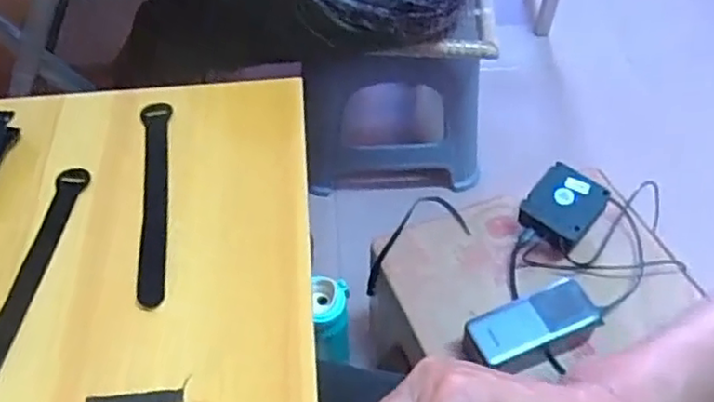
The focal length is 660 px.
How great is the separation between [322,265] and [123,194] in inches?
22.74

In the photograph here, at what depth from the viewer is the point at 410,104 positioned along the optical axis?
1.177 metres

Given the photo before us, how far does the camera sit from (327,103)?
98.6 centimetres

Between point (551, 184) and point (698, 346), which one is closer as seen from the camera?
point (698, 346)

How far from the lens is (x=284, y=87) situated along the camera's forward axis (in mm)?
577

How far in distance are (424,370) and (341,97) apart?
0.732m

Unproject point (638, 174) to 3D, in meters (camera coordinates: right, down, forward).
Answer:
(0.677, -0.065, 1.636)

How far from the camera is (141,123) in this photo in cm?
54.5

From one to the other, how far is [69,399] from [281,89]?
302 mm

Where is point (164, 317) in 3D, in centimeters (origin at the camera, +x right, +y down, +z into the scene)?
(-13.0, 7.9, 43.9)

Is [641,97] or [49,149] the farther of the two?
[641,97]

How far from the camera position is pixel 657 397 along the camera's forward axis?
0.294 meters

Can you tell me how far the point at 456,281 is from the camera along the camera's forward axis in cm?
76.5

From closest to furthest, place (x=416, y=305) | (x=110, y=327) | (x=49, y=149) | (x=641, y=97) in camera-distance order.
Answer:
(x=110, y=327) < (x=49, y=149) < (x=416, y=305) < (x=641, y=97)

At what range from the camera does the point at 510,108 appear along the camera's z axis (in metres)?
1.387

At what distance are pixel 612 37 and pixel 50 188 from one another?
1.358 metres

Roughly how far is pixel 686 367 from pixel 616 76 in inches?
52.79

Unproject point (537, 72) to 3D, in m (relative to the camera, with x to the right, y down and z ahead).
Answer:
(0.369, -0.264, 1.367)

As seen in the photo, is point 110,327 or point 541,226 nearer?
point 110,327

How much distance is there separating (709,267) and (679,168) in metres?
0.255

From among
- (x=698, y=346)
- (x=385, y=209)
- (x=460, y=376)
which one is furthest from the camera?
(x=385, y=209)

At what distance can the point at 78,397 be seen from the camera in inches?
16.04

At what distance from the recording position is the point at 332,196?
1110 millimetres
